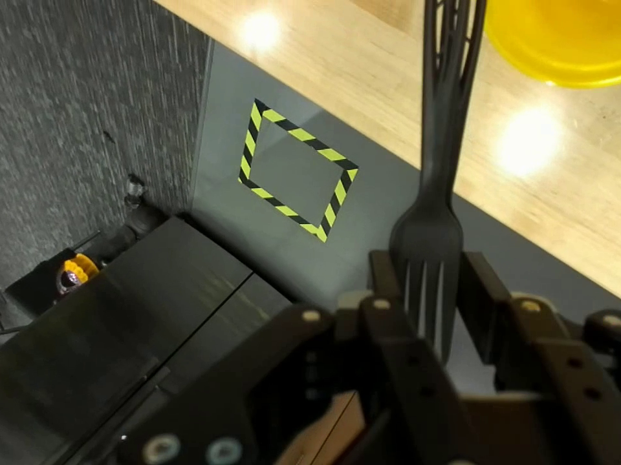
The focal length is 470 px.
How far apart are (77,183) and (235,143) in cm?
152.5

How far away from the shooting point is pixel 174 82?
2.108 m

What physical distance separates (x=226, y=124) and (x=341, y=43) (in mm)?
1750

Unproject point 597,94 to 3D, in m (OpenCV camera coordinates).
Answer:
(0.188, -0.091, 0.298)

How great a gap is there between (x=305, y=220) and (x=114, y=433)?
106.5cm

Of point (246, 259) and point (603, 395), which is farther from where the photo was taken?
point (246, 259)

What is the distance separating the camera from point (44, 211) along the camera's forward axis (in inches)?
142.96

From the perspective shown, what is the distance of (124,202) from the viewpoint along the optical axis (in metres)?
2.908

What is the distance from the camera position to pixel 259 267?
8.080 feet

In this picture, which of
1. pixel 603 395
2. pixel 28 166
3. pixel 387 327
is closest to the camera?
pixel 603 395

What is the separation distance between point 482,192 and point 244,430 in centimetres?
34.7

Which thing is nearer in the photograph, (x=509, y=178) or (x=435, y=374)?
(x=435, y=374)

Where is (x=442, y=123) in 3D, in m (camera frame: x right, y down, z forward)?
(0.047, -0.039, 0.165)

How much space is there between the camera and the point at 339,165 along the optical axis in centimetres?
180.4

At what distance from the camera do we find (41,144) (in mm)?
3075

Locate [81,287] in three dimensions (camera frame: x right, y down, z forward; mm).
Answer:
(-926, 223, 2007)

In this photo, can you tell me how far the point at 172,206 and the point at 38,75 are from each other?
1.013 m

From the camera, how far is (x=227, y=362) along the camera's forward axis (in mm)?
101

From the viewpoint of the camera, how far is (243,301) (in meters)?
2.215

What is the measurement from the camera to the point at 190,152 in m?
2.306

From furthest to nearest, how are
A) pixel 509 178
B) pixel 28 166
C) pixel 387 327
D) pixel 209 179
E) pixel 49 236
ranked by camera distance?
pixel 49 236 > pixel 28 166 > pixel 209 179 > pixel 509 178 > pixel 387 327

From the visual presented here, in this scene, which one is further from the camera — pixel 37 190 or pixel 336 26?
pixel 37 190

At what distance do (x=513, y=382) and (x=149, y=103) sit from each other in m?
2.398
